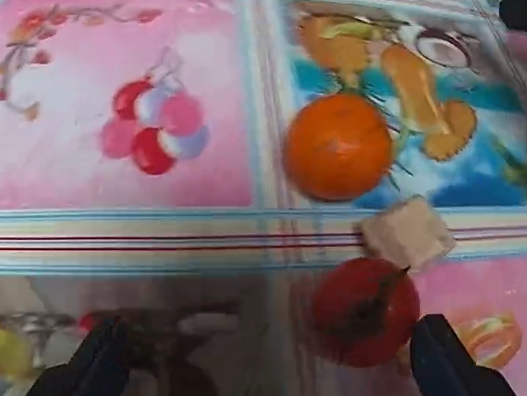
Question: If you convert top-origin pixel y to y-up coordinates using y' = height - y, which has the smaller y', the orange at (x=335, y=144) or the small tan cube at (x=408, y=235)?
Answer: the small tan cube

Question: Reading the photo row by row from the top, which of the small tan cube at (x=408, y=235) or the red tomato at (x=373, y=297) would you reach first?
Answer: the small tan cube

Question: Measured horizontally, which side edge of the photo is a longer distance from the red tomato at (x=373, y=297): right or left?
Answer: left

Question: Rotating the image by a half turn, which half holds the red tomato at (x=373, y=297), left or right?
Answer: left

